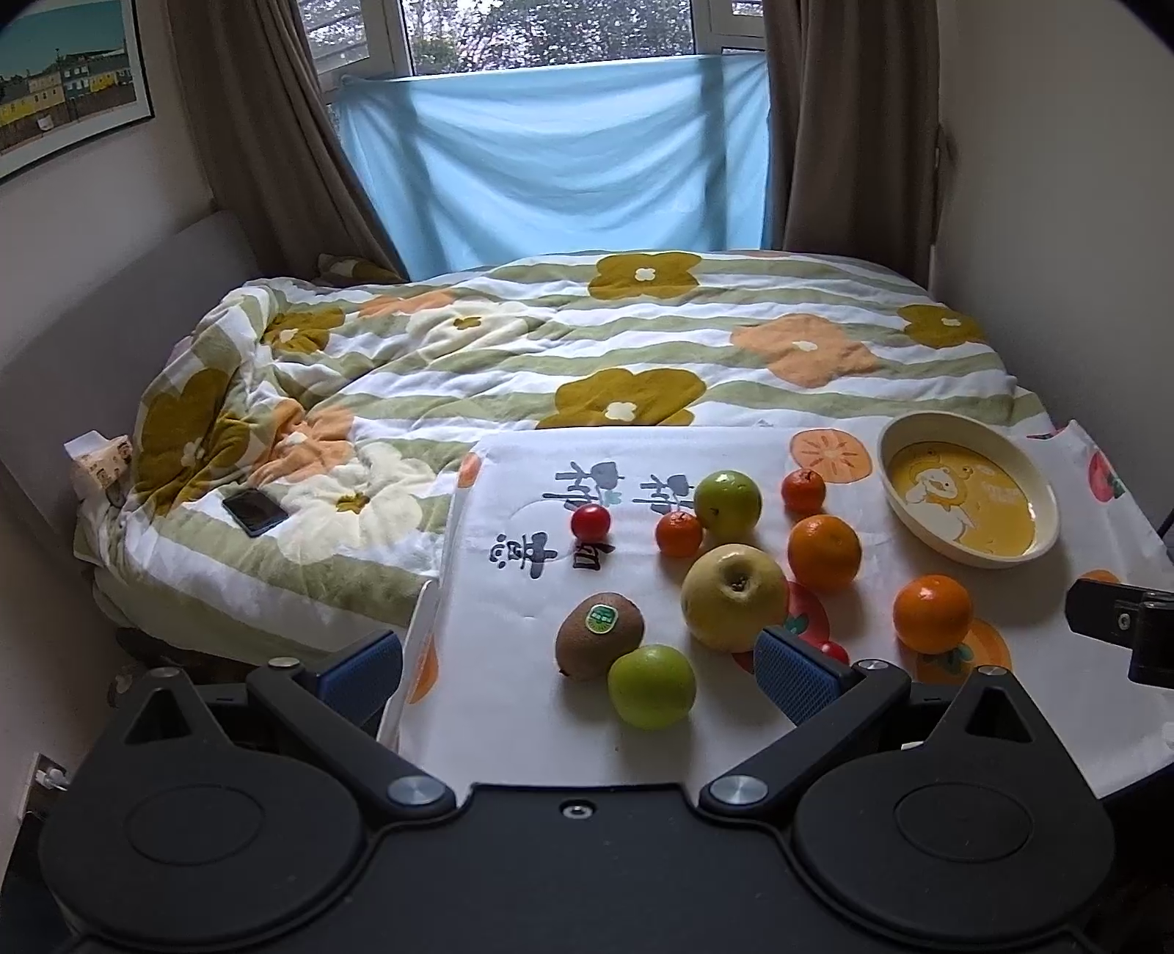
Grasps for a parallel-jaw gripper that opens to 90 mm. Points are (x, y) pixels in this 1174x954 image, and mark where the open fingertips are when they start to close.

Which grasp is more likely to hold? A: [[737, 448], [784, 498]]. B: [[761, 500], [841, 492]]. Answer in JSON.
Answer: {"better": "B", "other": "finger_hits_object"}

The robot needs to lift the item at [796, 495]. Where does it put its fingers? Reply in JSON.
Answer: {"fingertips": [[762, 478], [844, 513]]}

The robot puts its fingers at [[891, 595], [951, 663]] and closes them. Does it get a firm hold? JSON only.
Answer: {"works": true}

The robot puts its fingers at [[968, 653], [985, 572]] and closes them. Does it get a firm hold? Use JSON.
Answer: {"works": false, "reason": "slips"}

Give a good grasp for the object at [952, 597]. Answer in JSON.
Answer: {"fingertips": [[878, 609], [974, 633]]}

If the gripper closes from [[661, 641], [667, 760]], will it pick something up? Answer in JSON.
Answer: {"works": true}

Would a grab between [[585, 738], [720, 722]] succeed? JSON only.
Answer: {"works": false, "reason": "slips"}

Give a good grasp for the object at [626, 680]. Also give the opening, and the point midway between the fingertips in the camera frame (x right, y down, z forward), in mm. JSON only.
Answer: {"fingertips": [[594, 697], [710, 698]], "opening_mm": 72, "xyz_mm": [46, 117, 322]}

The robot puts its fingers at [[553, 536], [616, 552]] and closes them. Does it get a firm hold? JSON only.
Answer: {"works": false, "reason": "slips"}

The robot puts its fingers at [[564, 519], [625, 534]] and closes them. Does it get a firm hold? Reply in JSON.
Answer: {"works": true}

